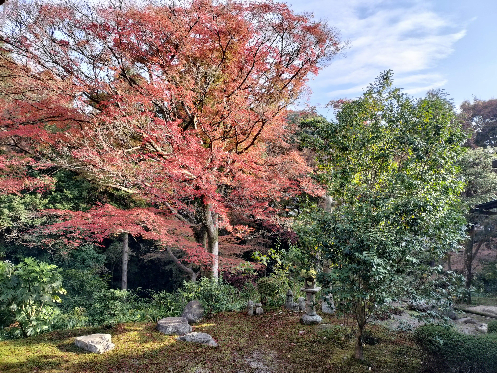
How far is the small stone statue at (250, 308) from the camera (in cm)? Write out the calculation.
Edges: (250, 300), (249, 315)
True size ≈ 32.5 cm
Size in the image = √((250 − 249)² + (315 − 300)²) = 15 px
Focal length ≈ 300 px
Depth = focal length × true size ÷ size in the image = 300 × 32.5 ÷ 15 = 650.0 cm
